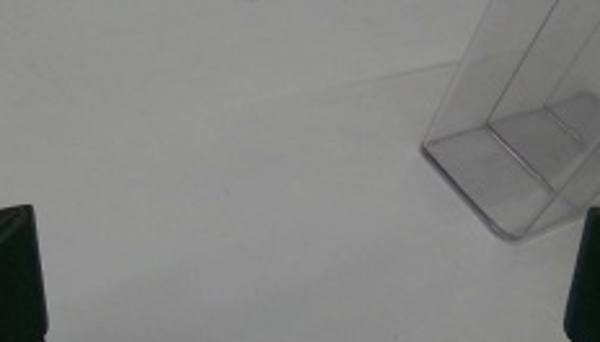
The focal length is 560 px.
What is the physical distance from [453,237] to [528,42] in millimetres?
74

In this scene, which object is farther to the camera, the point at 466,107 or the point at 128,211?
the point at 466,107

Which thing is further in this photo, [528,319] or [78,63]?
[78,63]

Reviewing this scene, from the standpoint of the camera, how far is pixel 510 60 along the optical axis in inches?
7.98

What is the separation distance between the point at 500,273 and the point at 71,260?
0.15 m

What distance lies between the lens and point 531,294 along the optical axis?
207 mm

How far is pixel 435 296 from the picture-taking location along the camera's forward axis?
19.7 cm

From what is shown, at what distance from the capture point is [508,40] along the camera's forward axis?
0.660 feet

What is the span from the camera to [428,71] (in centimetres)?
29.7

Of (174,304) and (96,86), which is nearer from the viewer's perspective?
(174,304)

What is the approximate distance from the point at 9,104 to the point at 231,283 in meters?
0.12

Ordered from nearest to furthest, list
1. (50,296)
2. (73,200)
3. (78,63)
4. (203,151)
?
(50,296)
(73,200)
(203,151)
(78,63)

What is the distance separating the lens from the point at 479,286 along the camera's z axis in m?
0.20

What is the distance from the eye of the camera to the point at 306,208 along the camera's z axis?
0.21 m

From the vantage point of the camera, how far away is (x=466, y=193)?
235mm

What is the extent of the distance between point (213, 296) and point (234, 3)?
0.18 metres

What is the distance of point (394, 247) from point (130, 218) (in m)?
0.10

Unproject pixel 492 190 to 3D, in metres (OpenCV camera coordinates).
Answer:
(0.079, 0.008, 0.236)

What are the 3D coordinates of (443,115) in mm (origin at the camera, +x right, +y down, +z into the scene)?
(58, -22, 237)

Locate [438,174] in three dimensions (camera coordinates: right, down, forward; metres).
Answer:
(0.058, 0.002, 0.242)

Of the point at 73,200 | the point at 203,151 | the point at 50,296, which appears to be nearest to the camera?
the point at 50,296

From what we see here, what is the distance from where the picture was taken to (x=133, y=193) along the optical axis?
0.658ft
